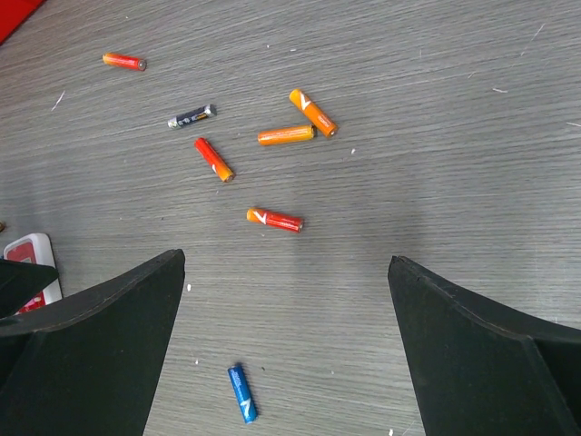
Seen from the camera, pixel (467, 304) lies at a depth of nine centimetres.
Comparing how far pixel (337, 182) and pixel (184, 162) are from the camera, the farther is pixel (184, 162).
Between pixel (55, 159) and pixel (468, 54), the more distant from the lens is pixel (55, 159).
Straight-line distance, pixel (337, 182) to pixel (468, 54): eleven centimetres.
